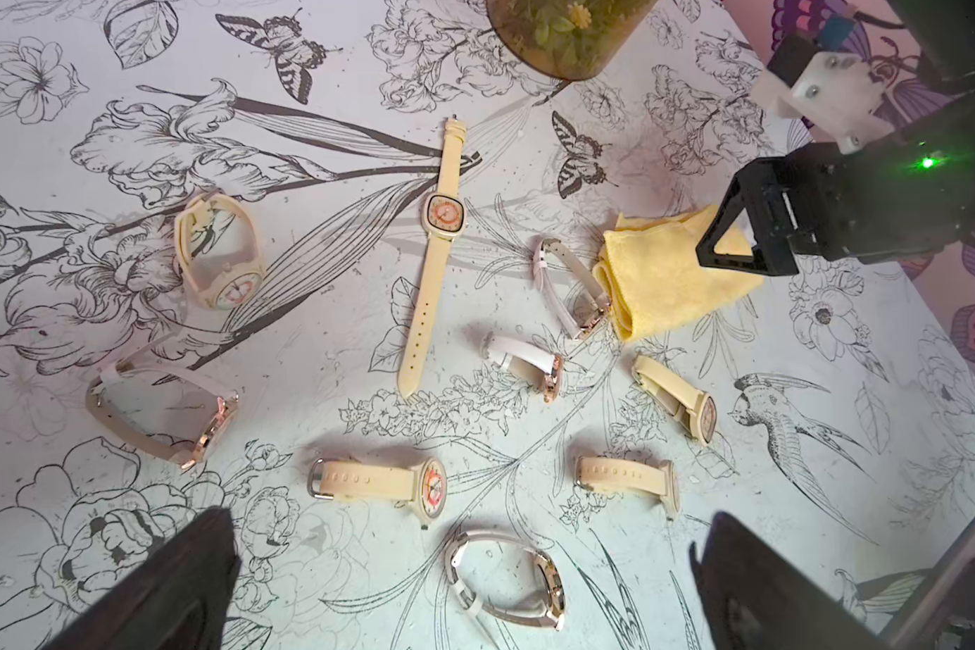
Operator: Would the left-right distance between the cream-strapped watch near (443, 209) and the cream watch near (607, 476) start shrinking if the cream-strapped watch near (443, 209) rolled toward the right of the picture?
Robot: yes
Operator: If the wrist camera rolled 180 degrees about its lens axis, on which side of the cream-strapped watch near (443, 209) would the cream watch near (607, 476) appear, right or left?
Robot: left
